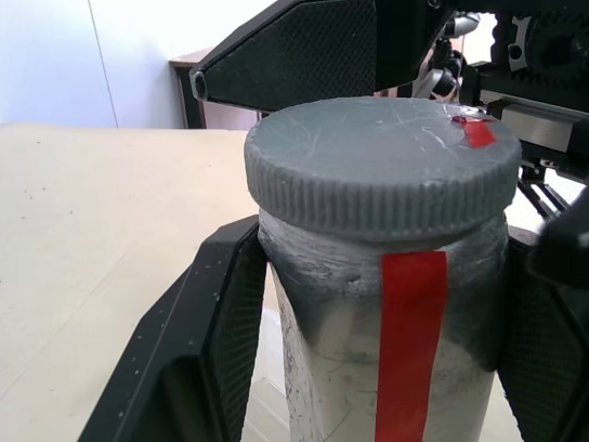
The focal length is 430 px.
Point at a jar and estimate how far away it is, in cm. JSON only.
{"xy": [374, 343], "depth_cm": 6.9}
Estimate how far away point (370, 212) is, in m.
0.060
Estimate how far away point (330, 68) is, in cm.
10.3
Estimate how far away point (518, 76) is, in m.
0.122
